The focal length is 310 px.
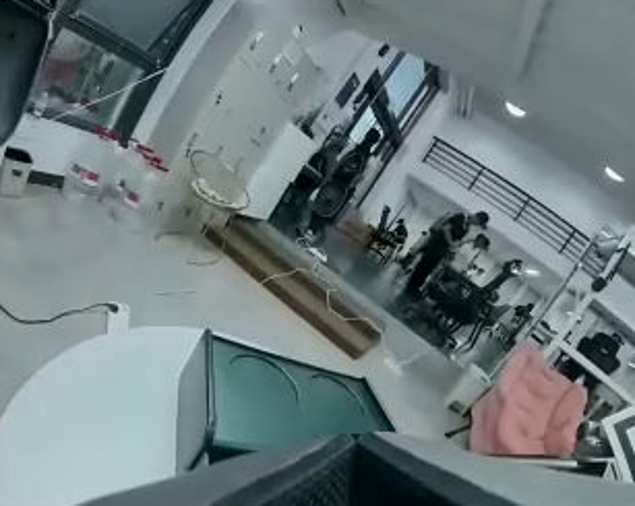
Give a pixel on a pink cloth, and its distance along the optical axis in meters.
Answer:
(532, 401), 1.619 meters

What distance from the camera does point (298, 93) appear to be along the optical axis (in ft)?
9.162

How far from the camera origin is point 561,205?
5.942 metres

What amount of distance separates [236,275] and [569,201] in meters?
7.396

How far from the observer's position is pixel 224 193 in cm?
271.4

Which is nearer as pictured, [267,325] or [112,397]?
[112,397]

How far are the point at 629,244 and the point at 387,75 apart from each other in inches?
192.66

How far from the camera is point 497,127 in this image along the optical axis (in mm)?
6601

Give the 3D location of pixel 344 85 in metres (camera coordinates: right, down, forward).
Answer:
(0.332, -2.289, 4.006)

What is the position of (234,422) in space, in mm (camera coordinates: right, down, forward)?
(-73, 144, 242)

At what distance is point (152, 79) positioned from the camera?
92.06 inches

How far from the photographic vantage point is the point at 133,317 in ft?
4.532

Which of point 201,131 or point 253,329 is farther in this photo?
point 201,131

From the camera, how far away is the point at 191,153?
89.23 inches

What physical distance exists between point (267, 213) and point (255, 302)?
4.829 feet

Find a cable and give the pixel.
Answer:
[7, 312]

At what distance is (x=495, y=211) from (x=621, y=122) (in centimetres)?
489.8

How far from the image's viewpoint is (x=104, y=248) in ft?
5.606

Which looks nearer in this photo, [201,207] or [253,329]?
[253,329]
